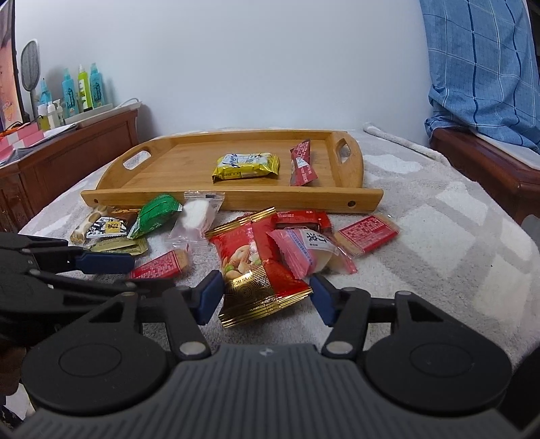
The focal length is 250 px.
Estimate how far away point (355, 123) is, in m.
0.698
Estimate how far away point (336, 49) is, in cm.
58.9
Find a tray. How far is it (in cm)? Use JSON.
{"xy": [181, 163], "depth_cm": 38.0}
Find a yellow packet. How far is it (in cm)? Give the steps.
Location: (261, 163)
Edges: (215, 168), (279, 161)
Size in pixels = sqrt((279 - 215)^2 + (168 - 161)^2) = 64 px
Actual size: about 8.6 cm
Depth = focal length * actual size / size in pixels = 250 * 8.6 / 64 = 33.6 cm
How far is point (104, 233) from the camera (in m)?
0.231
